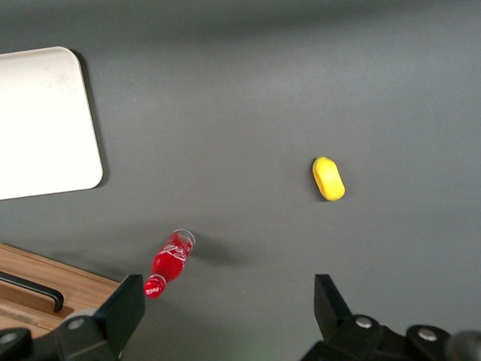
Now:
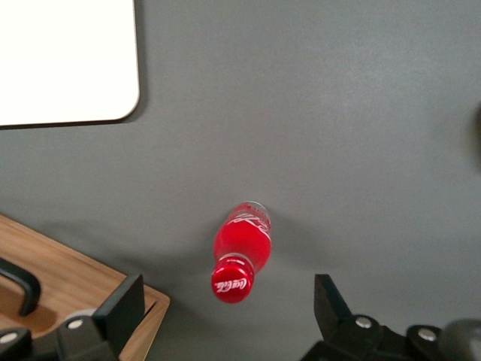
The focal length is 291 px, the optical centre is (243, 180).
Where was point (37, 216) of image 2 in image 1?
[49, 249]
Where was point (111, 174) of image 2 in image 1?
[92, 220]
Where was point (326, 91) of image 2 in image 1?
[218, 159]
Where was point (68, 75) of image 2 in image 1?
[55, 162]
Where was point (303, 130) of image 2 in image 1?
[207, 184]
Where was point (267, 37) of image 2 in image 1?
[178, 129]
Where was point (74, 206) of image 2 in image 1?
[71, 241]
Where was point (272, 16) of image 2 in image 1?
[179, 115]
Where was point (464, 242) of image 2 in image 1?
[312, 240]
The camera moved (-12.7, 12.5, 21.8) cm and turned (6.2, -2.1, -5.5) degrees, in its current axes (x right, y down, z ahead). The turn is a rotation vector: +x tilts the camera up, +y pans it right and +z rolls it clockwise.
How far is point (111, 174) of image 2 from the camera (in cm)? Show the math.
Match in image 1: (92, 220)
Lens distortion: small
Without the rotation = (92, 220) rotated by (-6.2, 2.1, 5.5) degrees = (98, 237)
Disparity in y = 237 − 174 = 63 px
Pixels from centre = 237 − 180 = 57 px
Depth = (focal length × move down − pixels from centre × move ahead) ÷ disparity = (291 × 12.5 − 57 × 21.8) ÷ 63 = (3637.5 − 1242.6) ÷ 63 = 2394.9 ÷ 63 = 38.0 cm
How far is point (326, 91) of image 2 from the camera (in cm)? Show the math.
Match in image 1: (218, 159)
Lens distortion: small
Without the rotation = (218, 159) rotated by (-6.2, 2.1, 5.5) degrees = (229, 189)
Disparity in y = 189 − 91 = 98 px
Pixels from centre = 189 − 180 = 9 px
Depth = (focal length × move down − pixels from centre × move ahead) ÷ disparity = (291 × 12.5 − 9 × 21.8) ÷ 98 = (3637.5 − 196.2) ÷ 98 = 3441.3 ÷ 98 = 35.1 cm
